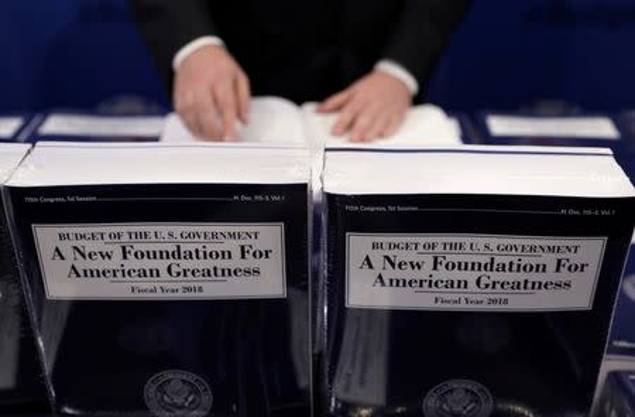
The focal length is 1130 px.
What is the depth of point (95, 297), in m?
0.944
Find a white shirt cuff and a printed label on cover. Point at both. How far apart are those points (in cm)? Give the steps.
White shirt cuff: at (195, 47), depth ≈ 141.9 cm
Printed label on cover: at (473, 273), depth ≈ 92.4 cm
Offset across the image ≈ 38.0 cm
Depth offset = 141.9 - 92.4 = 49.5 cm
Distance = sqrt(offset across the image^2 + depth offset^2) = sqrt(38.0^2 + 49.5^2) = 62.4 cm
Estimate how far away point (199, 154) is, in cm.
92.4
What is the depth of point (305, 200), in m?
0.896
